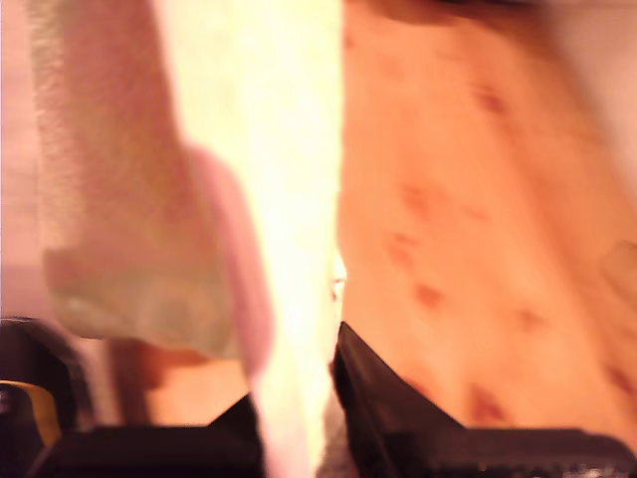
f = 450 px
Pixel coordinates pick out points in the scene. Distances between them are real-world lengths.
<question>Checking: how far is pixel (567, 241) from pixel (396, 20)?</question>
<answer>Straight-line distance, pixel (567, 241) to pixel (396, 20): 15.3in.</answer>
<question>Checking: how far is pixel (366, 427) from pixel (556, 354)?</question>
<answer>Straight-line distance, pixel (366, 427) to pixel (556, 354): 21.4in.</answer>
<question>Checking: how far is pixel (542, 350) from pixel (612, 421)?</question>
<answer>Straight-line distance, pixel (542, 350) to pixel (612, 421): 4.8in.</answer>
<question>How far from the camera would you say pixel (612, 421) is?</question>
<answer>In camera coordinates, pixel (612, 421) has a depth of 21.3in.</answer>
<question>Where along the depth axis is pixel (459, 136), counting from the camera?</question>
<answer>As far as I can tell, pixel (459, 136) is 24.0in from the camera.</answer>
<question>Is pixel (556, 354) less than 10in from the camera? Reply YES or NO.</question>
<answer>NO</answer>
